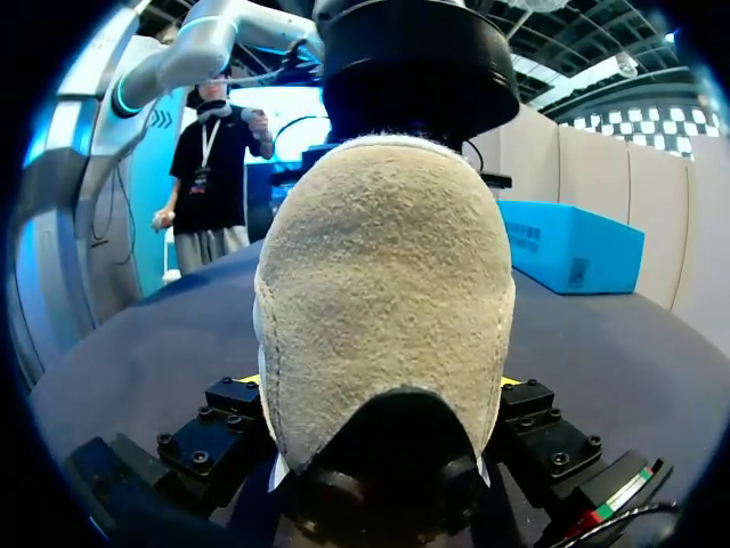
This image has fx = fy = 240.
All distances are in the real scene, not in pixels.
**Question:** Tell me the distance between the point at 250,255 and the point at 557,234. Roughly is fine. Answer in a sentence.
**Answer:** The actual distance between the point at 250,255 and the point at 557,234 is close to 24 inches.

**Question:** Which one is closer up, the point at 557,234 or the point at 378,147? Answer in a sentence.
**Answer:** Weighing the point at 557,234 against the point at 378,147 for camera distance, the nearer is the point at 378,147.

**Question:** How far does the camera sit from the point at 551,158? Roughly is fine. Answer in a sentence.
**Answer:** Seen from the camera, the point at 551,158 lies at a depth of 60 inches.

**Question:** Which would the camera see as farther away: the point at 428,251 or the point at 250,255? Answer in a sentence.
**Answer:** Ranking the point at 428,251 and the point at 250,255 by depth, the farther comes out as the point at 250,255.

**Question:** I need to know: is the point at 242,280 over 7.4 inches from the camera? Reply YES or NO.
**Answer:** YES

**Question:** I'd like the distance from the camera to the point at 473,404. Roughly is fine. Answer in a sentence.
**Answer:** Seen from the camera, the point at 473,404 lies at a depth of 2 inches.

